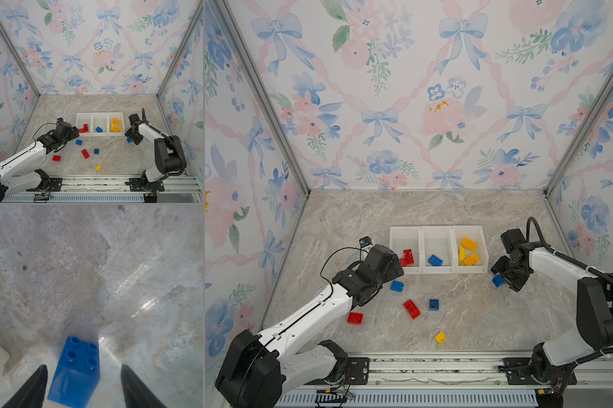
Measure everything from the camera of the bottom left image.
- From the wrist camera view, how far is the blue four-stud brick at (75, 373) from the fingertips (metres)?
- Estimated at 0.018 m.
